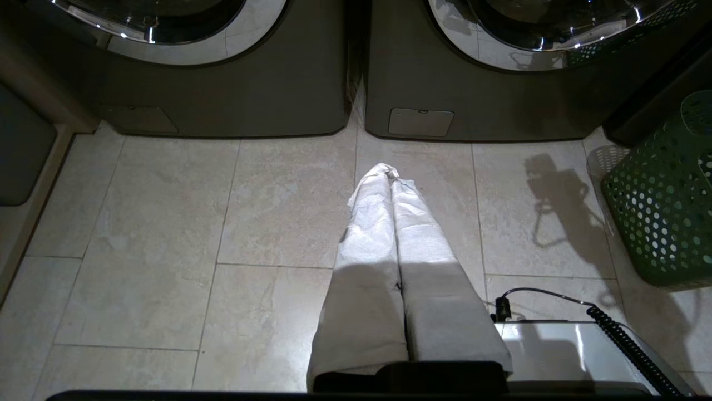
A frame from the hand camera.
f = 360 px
Find the depth of pixel column 144, row 233. Use centimeters. Number only.
95.4
Length of the straight line joining pixel column 628, row 381 and pixel column 339, row 94 in centimeters? Number only.
83.2
how far away is pixel column 491, row 213 from the camera in this shot
Use centimeters. Number only.
98.0
Depth estimate for pixel column 256, row 239, please. Use centimeters. Number only.
95.1
Judging from the image, how far is pixel column 614, row 171 from pixel column 54, row 298 in centimeters? Number only.
146.8
Along the viewing direction, how far away is pixel column 339, row 94 in centimeters? Number only.
93.5
distance from camera to pixel column 628, row 381 in centimeters? Number only.
58.4
